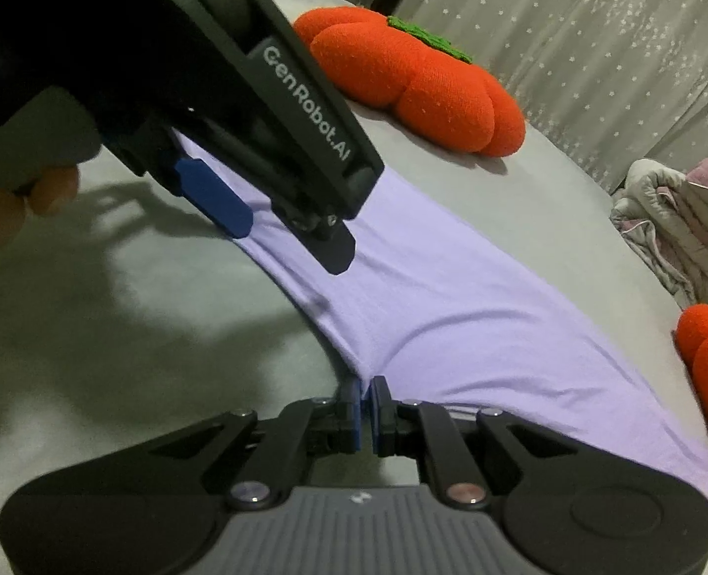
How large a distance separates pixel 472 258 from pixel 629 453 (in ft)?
0.659

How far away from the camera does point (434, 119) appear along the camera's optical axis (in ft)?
1.214

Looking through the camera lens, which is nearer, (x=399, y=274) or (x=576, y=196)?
(x=399, y=274)

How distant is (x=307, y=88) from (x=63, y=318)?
12.3cm

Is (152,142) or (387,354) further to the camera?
(387,354)

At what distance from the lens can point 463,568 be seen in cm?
3.8

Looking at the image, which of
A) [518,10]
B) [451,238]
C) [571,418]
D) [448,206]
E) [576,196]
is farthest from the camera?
[518,10]

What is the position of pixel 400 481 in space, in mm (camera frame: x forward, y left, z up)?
(129, -18, -75)

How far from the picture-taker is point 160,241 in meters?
0.155

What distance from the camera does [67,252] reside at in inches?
4.97

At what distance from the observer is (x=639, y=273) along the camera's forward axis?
22.59 inches

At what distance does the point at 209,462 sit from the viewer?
64mm

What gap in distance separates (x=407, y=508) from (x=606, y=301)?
42.6 centimetres

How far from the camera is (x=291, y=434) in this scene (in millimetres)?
76

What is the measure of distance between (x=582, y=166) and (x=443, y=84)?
2023 millimetres

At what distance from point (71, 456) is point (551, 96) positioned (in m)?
2.408

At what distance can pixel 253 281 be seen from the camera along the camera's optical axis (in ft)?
0.545

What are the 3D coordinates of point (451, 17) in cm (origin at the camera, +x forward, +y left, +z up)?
(183.3, -61.7, 173.3)

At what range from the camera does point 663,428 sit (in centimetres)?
24.4

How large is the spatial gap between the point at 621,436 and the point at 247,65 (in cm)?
31.1

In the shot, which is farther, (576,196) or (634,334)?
(576,196)

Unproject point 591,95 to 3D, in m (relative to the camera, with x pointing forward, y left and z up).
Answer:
(1.610, -1.383, 1.137)

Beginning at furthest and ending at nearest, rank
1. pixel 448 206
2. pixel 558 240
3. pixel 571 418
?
pixel 558 240 → pixel 448 206 → pixel 571 418
